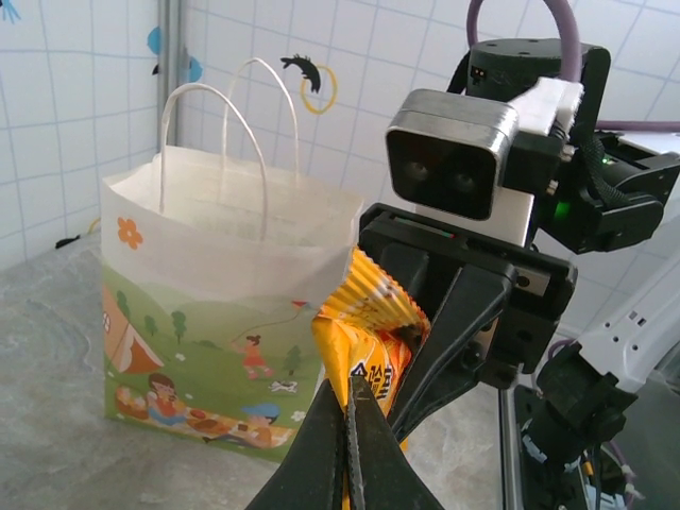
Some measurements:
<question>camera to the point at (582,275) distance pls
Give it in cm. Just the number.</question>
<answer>73.5</answer>
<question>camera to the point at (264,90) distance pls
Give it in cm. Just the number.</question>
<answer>76.2</answer>
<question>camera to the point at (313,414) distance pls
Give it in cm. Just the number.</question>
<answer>7.4</answer>
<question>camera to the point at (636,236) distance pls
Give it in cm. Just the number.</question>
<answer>25.7</answer>
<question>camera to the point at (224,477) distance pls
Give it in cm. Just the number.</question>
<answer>40.7</answer>
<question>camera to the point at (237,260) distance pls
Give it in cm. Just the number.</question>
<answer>29.3</answer>
